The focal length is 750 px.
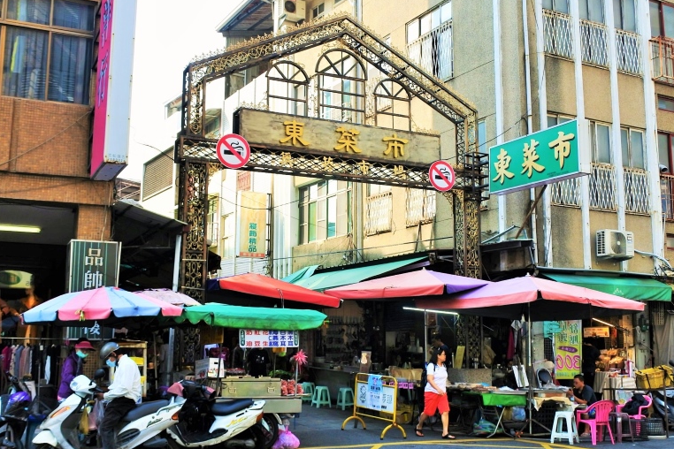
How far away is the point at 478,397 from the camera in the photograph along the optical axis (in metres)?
14.2

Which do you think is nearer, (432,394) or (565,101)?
(432,394)

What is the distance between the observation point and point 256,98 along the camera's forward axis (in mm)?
29386

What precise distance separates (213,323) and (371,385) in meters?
4.03

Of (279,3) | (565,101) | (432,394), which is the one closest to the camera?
(432,394)

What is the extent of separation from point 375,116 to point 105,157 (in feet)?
22.1

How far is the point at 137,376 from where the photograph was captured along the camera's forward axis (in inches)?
365

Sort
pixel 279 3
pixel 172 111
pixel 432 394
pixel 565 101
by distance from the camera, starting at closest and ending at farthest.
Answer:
1. pixel 432 394
2. pixel 565 101
3. pixel 279 3
4. pixel 172 111

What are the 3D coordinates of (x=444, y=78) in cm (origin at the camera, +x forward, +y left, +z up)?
(2091, -298, 406)

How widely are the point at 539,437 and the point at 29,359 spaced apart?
982cm

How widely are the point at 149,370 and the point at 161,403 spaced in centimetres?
516

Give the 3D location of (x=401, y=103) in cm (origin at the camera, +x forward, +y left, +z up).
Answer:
(2243, -191, 360)

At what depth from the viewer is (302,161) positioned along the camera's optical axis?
52.3 ft

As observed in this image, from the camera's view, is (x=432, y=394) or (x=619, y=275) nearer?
(x=432, y=394)

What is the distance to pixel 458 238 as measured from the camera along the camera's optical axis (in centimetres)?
1783

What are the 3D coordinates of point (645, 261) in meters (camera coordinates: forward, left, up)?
(19.40, -7.94, -0.95)

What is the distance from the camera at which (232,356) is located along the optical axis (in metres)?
17.2

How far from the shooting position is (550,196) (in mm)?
18129

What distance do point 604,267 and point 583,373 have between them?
8.87 feet

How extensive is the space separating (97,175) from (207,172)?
229 centimetres

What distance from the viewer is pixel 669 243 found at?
2016 centimetres

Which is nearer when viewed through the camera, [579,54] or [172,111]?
[579,54]

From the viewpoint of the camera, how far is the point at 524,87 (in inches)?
732
